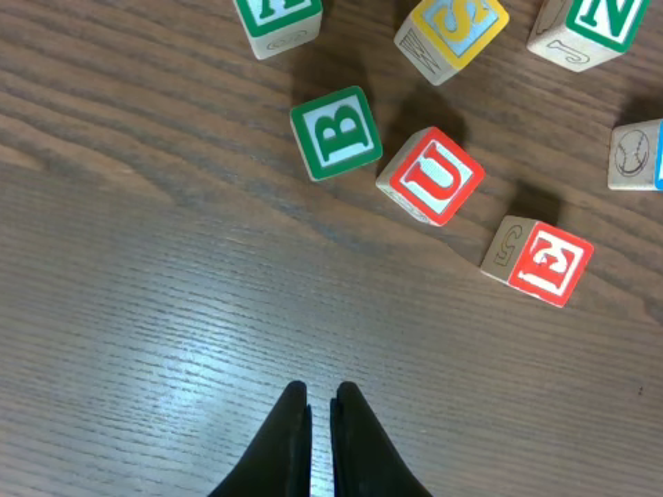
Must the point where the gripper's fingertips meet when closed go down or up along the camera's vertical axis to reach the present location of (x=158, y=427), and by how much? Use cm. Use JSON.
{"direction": "down", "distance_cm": 5.5}

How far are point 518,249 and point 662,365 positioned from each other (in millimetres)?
120

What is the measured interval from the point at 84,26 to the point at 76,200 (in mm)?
76

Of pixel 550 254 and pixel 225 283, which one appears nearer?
pixel 550 254

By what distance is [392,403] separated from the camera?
22.8 cm

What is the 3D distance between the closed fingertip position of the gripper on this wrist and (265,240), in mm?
125

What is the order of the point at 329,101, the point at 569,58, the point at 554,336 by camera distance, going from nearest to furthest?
the point at 329,101 → the point at 569,58 → the point at 554,336

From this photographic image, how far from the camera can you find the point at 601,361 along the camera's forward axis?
235 mm

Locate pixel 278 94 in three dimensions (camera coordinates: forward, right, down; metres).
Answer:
(0.203, -0.024, -0.070)

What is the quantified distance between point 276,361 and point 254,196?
0.265 feet

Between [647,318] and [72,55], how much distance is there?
305mm

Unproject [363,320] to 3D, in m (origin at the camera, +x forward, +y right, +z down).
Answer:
(0.221, 0.016, 0.036)

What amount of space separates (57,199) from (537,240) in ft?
0.701

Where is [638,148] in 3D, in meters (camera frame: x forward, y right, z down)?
(0.201, 0.136, -0.044)

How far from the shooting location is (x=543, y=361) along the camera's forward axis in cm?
23.2

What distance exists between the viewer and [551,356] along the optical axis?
232mm

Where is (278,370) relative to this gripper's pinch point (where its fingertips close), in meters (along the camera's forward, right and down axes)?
(0.126, -0.023, 0.026)

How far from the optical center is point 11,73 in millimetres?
192

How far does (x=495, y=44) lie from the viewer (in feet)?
0.683

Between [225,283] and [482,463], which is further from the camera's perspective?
[482,463]

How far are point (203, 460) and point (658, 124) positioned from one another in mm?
259

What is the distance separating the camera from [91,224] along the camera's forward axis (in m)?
0.203

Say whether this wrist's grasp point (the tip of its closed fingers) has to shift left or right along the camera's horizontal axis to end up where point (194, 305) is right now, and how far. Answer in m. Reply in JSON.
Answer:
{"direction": "left", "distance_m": 0.062}

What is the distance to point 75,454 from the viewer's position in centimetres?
21.8

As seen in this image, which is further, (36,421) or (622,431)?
(622,431)

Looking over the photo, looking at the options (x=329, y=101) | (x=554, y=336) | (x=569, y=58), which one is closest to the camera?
(x=329, y=101)

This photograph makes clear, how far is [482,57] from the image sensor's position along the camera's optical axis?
0.683ft
